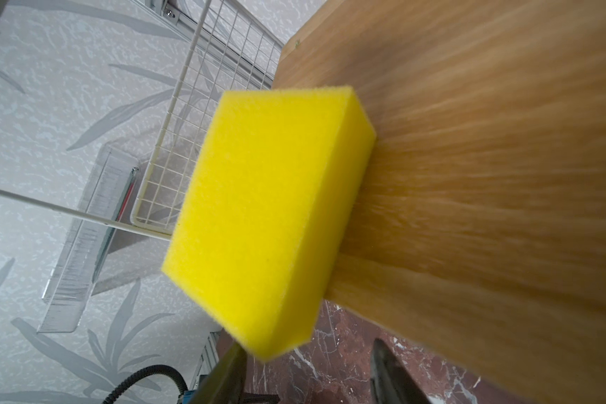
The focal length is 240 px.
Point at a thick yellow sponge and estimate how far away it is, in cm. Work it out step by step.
Position in the image: (277, 176)
Edges: (227, 330), (305, 90)
Size in the image = √((305 - 227)² + (330 - 90)²) = 252 px
True size ≈ 8.7 cm
Depth = focal length × true size / size in the image = 240 × 8.7 / 252 = 8.3 cm
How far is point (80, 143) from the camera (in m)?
0.51
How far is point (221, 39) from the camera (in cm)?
56.5
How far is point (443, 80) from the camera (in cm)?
8.4
